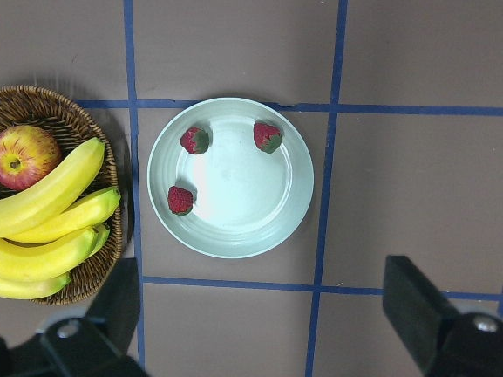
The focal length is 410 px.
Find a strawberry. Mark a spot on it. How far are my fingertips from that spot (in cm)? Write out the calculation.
Where the fingertips would meet: at (260, 265), depth ≈ 15.9 cm
Strawberry: at (268, 137), depth ≈ 44.9 cm
Forward = object depth - fingertip depth = 44.9 - 15.9 = 29.0 cm
Right of the fingertips ≈ 2.9 cm
Down from the fingertips ≈ -7.0 cm
Total distance = √(forward² + right² + down²) = √(29.0² + 2.9² + (-7.0)²) = 30.0 cm
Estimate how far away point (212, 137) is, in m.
0.486
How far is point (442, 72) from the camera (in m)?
0.455
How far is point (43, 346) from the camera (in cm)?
9.4
